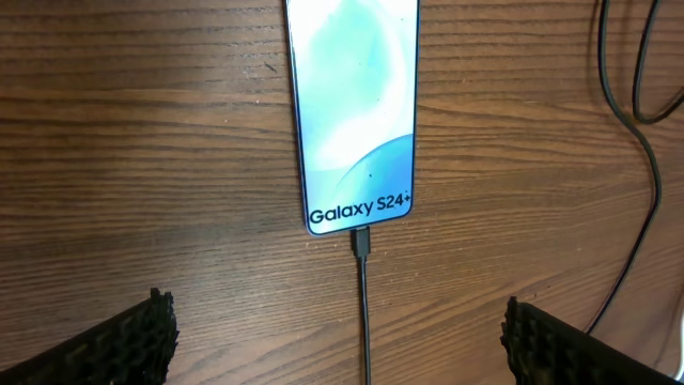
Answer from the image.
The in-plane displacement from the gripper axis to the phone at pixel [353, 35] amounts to 0.6 cm to the right and 6.6 cm up.
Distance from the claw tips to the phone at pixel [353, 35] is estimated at 14.7 cm.
